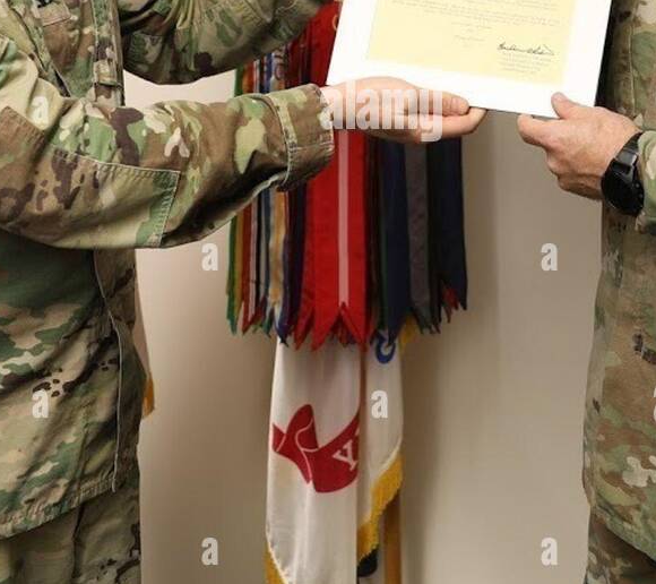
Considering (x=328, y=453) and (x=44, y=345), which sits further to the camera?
(x=328, y=453)

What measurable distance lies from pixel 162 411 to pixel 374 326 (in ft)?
2.16

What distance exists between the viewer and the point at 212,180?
1.80m

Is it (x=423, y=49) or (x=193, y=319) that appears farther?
(x=193, y=319)

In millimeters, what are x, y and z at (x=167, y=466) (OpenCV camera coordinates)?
(-344, 374, 3082)

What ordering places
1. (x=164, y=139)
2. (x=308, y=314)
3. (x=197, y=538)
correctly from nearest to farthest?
(x=164, y=139), (x=308, y=314), (x=197, y=538)

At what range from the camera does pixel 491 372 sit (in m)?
2.88

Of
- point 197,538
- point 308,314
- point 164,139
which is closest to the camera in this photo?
point 164,139

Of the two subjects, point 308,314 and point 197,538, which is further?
point 197,538

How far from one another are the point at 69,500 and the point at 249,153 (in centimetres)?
52

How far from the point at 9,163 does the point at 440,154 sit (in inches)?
42.1

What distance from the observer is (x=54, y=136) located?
5.66 feet

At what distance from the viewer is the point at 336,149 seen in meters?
2.54

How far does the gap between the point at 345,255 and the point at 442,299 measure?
25cm

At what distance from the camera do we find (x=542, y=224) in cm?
280

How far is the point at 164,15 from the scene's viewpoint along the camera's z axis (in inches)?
87.2

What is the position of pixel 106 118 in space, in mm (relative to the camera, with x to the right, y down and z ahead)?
(-280, -220, 1772)

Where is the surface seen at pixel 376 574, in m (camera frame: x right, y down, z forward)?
(0.10, 0.58, 2.98)

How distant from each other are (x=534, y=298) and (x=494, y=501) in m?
0.44

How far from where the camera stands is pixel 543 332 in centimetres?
284

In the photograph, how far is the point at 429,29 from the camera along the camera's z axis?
190cm

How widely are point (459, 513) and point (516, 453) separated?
178mm

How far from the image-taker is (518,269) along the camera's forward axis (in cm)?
283
